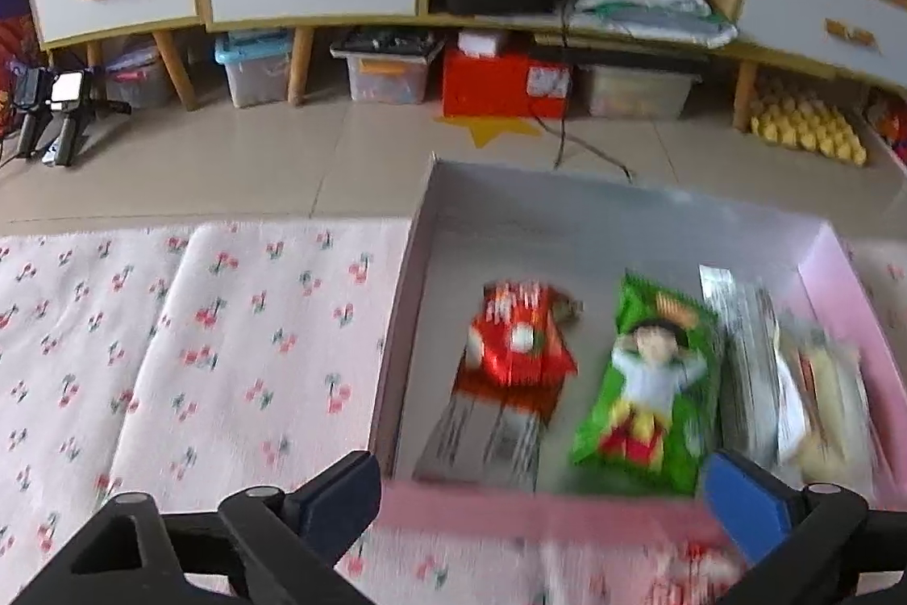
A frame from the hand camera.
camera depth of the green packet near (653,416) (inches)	9.0
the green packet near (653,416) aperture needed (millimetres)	49
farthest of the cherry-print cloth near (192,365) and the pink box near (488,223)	pink box
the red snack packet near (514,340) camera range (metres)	0.262
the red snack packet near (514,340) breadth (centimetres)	4.0
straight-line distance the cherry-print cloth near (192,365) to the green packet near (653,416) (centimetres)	21.9
